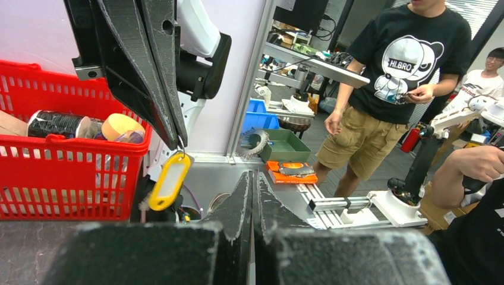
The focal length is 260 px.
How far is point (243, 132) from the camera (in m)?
1.073
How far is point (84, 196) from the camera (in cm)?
53.1
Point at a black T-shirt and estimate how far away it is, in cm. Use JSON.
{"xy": [406, 44], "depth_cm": 104.9}
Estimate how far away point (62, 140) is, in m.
0.432
